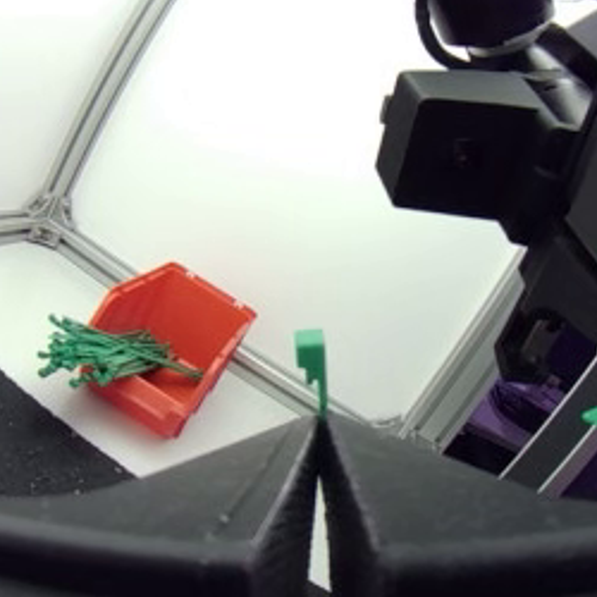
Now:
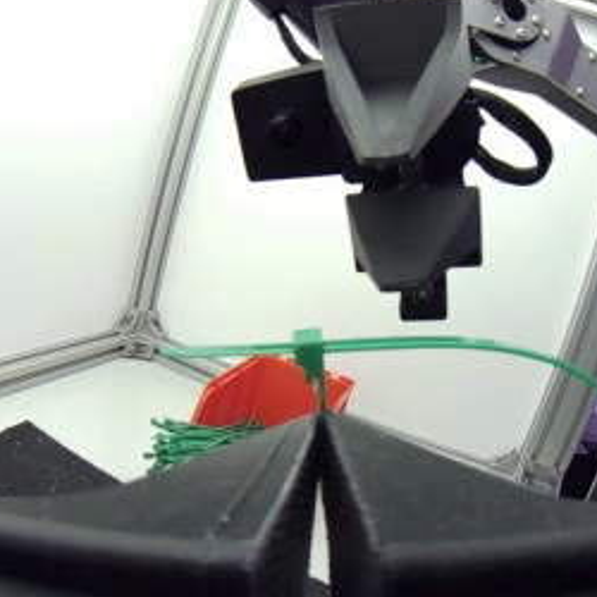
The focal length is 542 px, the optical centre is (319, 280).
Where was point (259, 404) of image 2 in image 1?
[156, 316]
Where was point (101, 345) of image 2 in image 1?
[7, 224]
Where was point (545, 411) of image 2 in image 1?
[437, 388]
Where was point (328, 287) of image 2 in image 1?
[249, 214]
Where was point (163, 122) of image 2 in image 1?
[124, 10]
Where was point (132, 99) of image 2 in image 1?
out of view
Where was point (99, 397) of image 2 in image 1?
out of view
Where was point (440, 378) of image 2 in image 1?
[340, 331]
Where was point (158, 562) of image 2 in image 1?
on the gripper
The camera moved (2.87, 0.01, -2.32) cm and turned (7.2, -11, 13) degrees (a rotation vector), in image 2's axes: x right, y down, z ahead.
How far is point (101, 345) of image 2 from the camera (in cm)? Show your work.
Same point in image 1: (7, 224)
Lens distortion: too large to triangulate
Estimated depth ≈ 83.4 cm
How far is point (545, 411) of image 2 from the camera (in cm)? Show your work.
Same point in image 1: (437, 388)
Lens distortion: too large to triangulate
Estimated depth ≈ 74.0 cm
